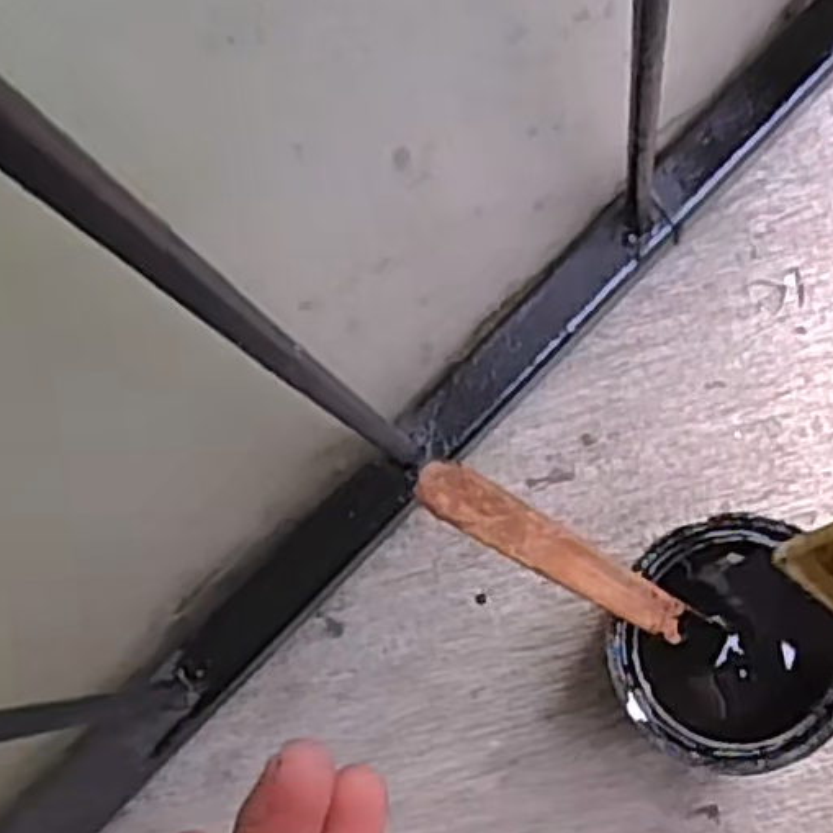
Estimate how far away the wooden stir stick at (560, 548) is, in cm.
39.1
